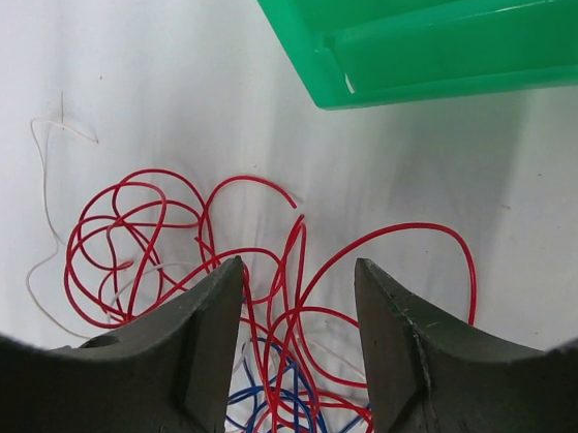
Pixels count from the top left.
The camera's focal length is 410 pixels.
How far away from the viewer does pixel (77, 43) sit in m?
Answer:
0.281 m
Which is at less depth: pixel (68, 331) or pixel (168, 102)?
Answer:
pixel (168, 102)
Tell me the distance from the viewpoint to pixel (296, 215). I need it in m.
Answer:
0.196 m
